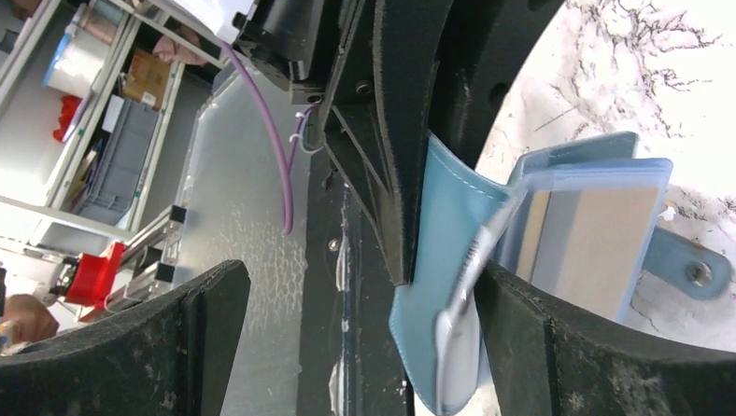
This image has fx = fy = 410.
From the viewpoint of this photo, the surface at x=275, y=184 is 0.538 metres away.
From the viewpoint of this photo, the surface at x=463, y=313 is 0.138 metres away.
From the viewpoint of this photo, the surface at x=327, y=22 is 0.152 metres away.
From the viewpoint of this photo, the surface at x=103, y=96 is 2.056 metres away.
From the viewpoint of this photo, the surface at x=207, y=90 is 2.516 metres away.
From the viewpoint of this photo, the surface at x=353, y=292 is 0.355 metres away.
